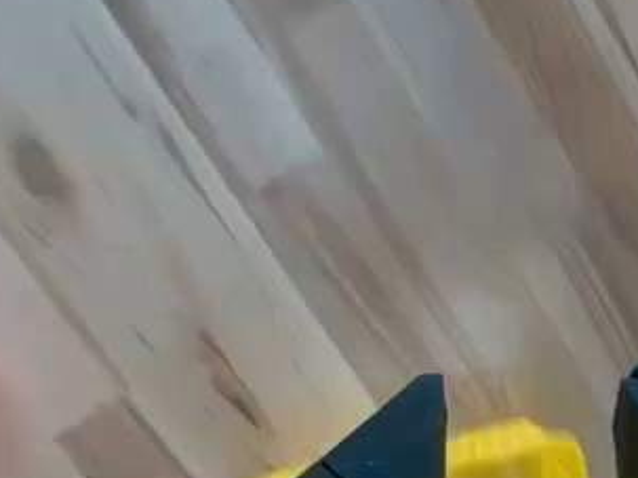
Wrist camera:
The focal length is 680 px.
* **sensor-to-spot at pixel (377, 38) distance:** 30.1 centimeters
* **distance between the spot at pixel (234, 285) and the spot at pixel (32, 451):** 12.4 centimeters
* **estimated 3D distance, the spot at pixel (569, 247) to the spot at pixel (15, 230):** 24.6 centimeters
